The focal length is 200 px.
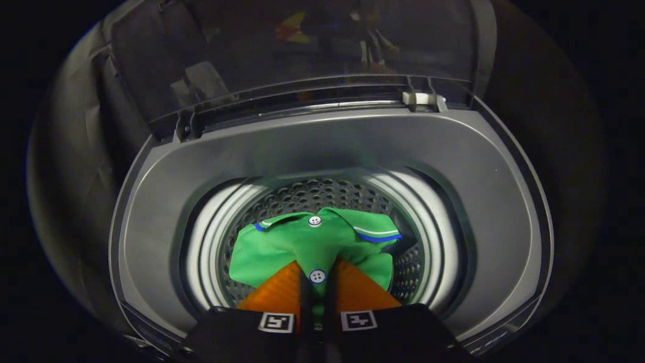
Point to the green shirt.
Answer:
[282, 247]

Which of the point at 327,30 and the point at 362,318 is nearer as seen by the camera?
the point at 362,318

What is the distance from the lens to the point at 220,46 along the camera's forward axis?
0.114 m

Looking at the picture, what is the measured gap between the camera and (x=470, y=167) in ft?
0.484

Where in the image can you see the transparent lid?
(300,31)

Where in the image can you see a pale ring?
[203,247]

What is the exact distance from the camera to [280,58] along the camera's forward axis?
0.436ft

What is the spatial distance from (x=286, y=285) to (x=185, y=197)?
162 mm

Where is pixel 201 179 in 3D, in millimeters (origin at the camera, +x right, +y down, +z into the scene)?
(-130, -3, 191)

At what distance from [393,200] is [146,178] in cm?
25.6

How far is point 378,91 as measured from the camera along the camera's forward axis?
0.162 meters

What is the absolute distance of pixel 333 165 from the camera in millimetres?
199

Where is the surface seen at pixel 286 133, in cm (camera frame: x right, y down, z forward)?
(-2.9, -4.5, 16.0)

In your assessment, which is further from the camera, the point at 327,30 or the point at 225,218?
the point at 225,218

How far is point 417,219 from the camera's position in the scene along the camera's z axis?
0.618 feet

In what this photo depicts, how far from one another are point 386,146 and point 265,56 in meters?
0.140

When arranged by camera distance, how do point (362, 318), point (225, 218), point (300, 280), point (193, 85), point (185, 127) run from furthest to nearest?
point (225, 218), point (185, 127), point (193, 85), point (300, 280), point (362, 318)

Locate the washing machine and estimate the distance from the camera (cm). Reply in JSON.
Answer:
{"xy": [165, 209], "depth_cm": 16.1}

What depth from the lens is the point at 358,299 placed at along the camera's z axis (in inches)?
3.37

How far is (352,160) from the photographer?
0.633ft

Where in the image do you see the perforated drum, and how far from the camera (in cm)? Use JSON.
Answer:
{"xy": [313, 192], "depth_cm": 21.7}

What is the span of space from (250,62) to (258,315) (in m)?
0.196
